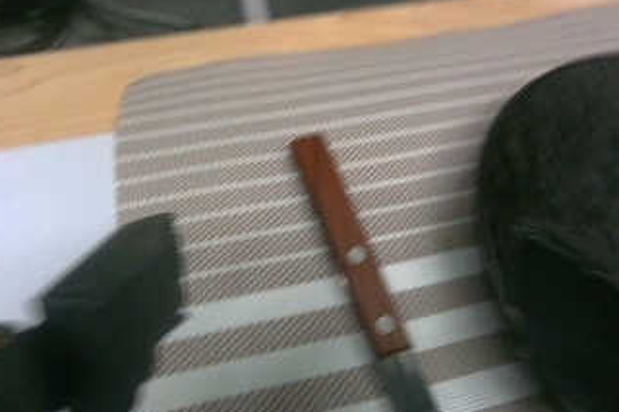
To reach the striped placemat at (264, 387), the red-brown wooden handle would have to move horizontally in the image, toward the left.
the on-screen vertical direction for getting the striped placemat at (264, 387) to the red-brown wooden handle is up
